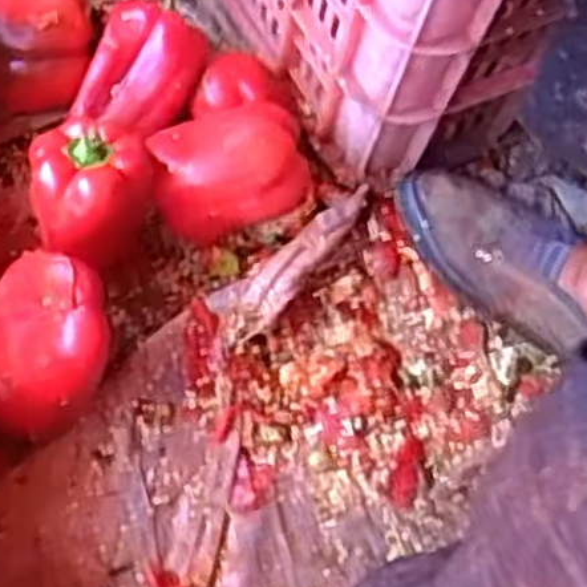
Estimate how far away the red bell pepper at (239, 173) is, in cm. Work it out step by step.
Opposite edges: (156, 198), (299, 143)
True span ≈ 11.0 cm
Span in the image = √((299 - 156)² + (198 - 143)²) = 153 px
Focal length ≈ 1010 px
Distance = focal length · true span / span in the image = 1010 · 11.0 / 153 = 72.6 cm
